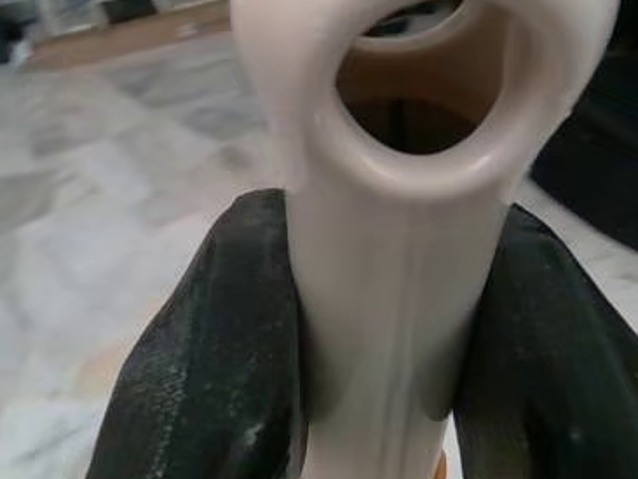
Operator: Could you estimate how far the surface at x=305, y=255 is from the camera? (in cm)
Robot: 6.9 centimetres.
Operator: Range to the surface at x=396, y=302? (in cm)
Robot: 6.9 centimetres.
Operator: How far back from the lens is the surface at x=502, y=291? (in cm)
Robot: 7.8 centimetres.
Operator: What is the true 3D distance from the surface at x=502, y=291 to the surface at x=305, y=255? (in cm)
Robot: 2.3 centimetres.
Operator: Find the depth of the surface at x=417, y=222. (in cm)
Robot: 6.2 centimetres.
